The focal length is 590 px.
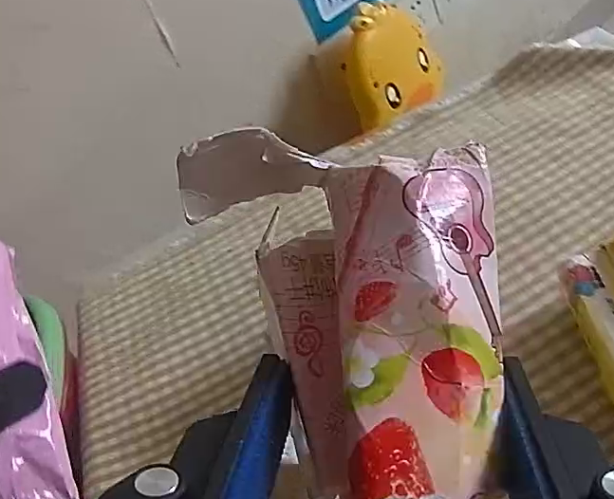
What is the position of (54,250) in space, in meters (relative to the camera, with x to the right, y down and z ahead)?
(-0.298, 0.003, 0.642)

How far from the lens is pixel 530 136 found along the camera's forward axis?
1.348 feet

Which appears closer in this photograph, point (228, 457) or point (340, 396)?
point (228, 457)

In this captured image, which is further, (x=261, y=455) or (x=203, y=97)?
(x=203, y=97)

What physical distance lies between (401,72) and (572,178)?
1.536ft

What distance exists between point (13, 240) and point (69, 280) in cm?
9.1

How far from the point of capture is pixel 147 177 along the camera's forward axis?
692mm

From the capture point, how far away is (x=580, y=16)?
121.8 centimetres

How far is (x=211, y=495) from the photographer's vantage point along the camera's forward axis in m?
0.08

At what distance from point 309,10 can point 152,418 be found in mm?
594

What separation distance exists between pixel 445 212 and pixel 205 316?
0.31 metres

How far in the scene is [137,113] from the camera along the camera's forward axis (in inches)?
25.77

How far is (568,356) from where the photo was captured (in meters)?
0.28

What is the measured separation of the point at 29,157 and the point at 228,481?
1.960 ft

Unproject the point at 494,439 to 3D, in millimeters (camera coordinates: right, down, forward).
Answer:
(33, 35, 97)

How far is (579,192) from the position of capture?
0.36 meters

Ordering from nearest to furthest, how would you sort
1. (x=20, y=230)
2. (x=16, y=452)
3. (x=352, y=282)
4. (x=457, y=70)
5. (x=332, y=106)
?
(x=352, y=282) < (x=16, y=452) < (x=20, y=230) < (x=332, y=106) < (x=457, y=70)

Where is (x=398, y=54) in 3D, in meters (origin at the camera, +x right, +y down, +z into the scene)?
(0.124, -0.274, 0.782)

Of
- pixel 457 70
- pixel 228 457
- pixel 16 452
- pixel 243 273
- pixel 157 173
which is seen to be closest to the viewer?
pixel 228 457

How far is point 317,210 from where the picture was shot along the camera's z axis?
1.444 feet

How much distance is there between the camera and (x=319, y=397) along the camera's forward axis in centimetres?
11.9

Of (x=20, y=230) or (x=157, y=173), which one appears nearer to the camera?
(x=20, y=230)

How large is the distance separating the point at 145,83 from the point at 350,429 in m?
0.62
